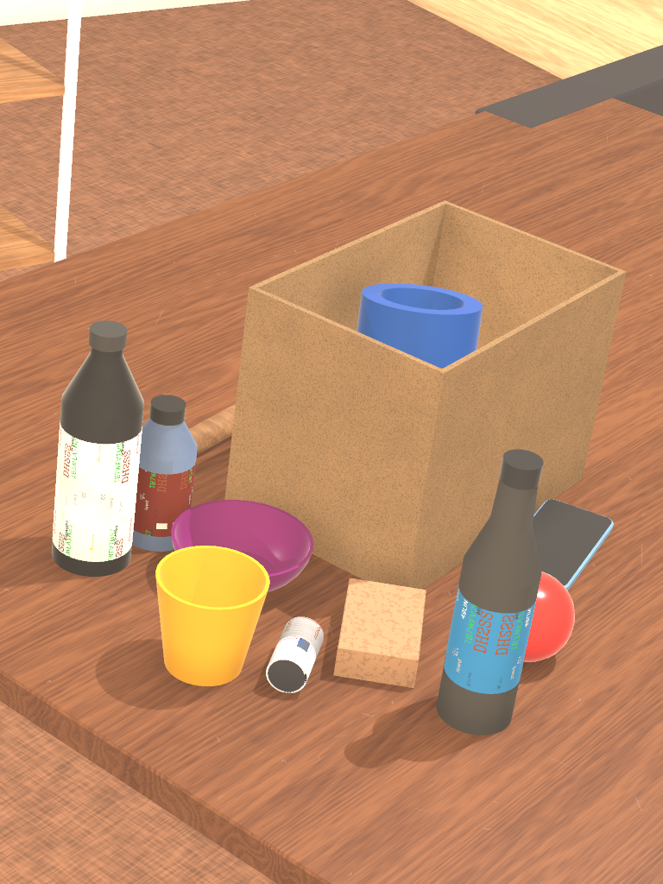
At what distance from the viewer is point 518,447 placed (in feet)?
5.867

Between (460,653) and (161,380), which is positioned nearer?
(460,653)

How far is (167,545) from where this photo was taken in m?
1.739

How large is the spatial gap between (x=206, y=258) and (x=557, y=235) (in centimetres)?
45.5

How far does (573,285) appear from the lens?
1865 mm

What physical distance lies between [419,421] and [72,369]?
49.2cm

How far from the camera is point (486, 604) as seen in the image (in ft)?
4.963

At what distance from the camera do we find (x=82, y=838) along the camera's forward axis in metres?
2.672

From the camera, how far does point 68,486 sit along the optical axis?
1659 millimetres

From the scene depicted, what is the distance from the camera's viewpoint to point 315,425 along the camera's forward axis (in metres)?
1.714

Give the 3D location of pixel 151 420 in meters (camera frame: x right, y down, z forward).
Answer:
(-0.151, -0.018, 1.702)

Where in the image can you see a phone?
(567, 539)

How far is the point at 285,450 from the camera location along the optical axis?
1.745 metres

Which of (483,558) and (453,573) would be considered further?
(453,573)

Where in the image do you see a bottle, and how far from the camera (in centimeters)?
(494, 607), 151.2 centimeters

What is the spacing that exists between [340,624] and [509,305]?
0.402 metres

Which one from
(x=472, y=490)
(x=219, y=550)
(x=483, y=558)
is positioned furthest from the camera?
(x=472, y=490)

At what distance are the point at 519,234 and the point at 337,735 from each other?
0.561 m

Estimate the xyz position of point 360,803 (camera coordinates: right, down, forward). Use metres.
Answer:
(0.021, 0.264, 1.481)
